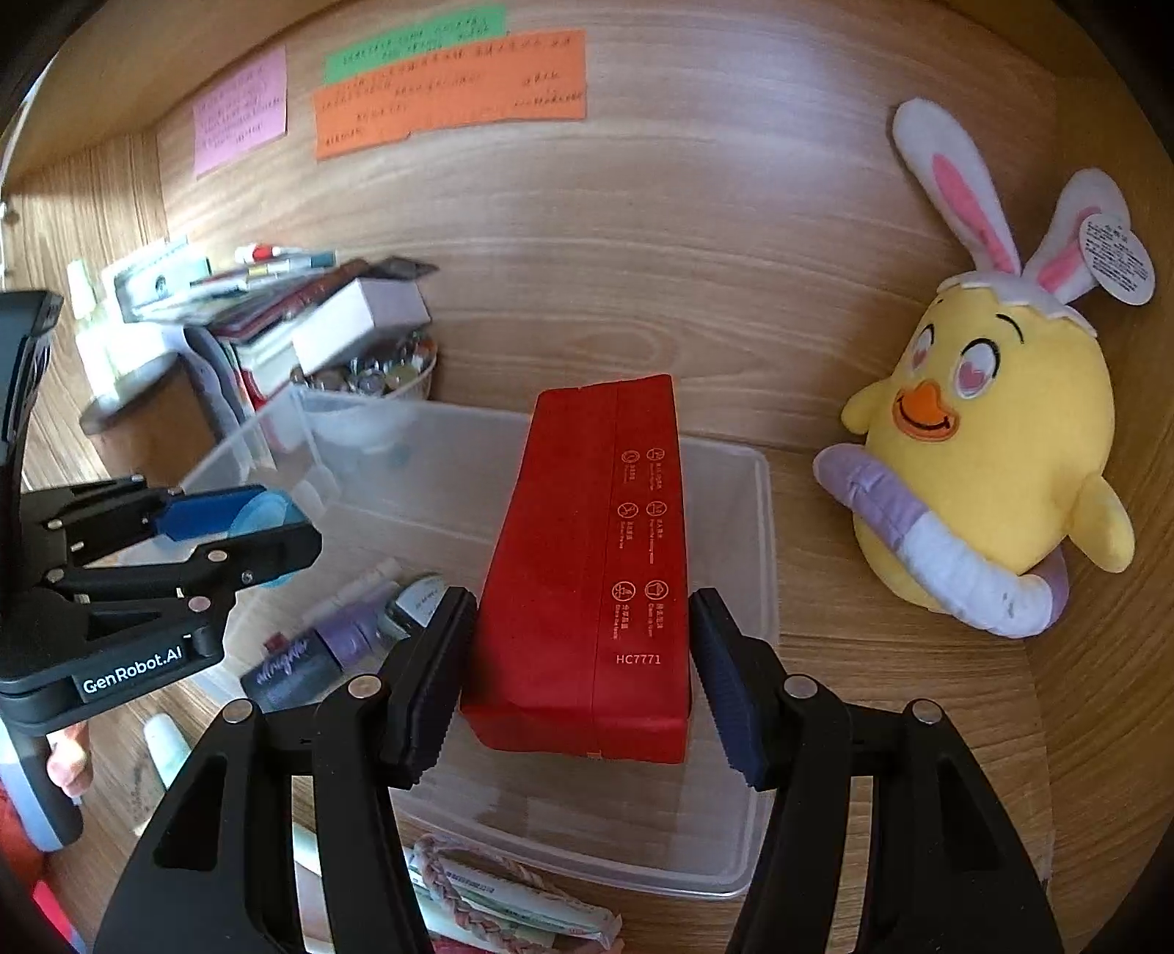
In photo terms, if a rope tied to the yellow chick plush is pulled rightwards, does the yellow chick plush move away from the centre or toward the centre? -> Away from the centre.
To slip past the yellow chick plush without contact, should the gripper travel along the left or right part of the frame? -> Left.
